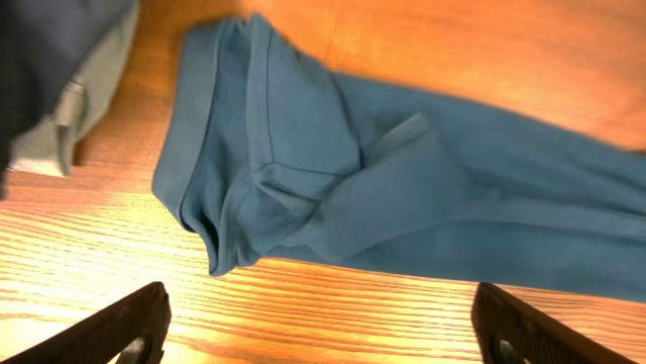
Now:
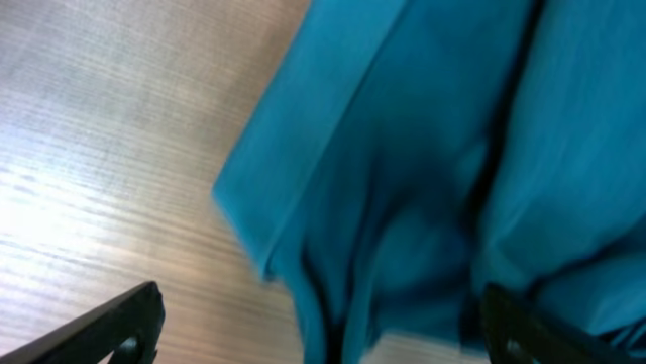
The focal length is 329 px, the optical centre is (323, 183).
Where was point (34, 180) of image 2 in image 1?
[167, 228]
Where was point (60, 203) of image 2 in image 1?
[178, 236]
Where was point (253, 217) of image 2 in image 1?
[258, 225]
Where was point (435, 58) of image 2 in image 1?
[319, 132]
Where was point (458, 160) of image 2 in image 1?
[349, 174]
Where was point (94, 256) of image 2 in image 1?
[195, 257]
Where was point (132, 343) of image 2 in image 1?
on the gripper
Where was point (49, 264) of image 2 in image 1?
[178, 264]
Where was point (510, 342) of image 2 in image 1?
on the gripper
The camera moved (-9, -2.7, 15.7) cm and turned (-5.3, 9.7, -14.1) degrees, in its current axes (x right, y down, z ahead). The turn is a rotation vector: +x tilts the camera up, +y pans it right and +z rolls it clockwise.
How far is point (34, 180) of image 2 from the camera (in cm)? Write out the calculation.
In image 1: (167, 228)
Lens distortion: small
Without the rotation = (167, 228) rotated by (5.3, -9.7, 14.1) degrees = (90, 150)
Disparity in x = 90 − 34 = 56 px
Pixels from centre = 90 − 323 = -233 px
Depth = (focal length × move right − pixels from centre × move ahead) / disparity = (329 × (-9) − (-233) × 15.7) / 56 = (-2961 − (-3658.1)) / 56 = 697.1 / 56 = 12.4 cm
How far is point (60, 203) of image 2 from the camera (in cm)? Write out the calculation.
In image 1: (178, 236)
Lens distortion: small
Without the rotation = (178, 236) rotated by (5.3, -9.7, 14.1) degrees = (101, 162)
Disparity in x = 101 − 60 = 41 px
Pixels from centre = 101 − 323 = -222 px
Depth = (focal length × move right − pixels from centre × move ahead) / disparity = (329 × (-9) − (-222) × 15.7) / 41 = (-2961 − (-3485.4)) / 41 = 524.4 / 41 = 12.8 cm
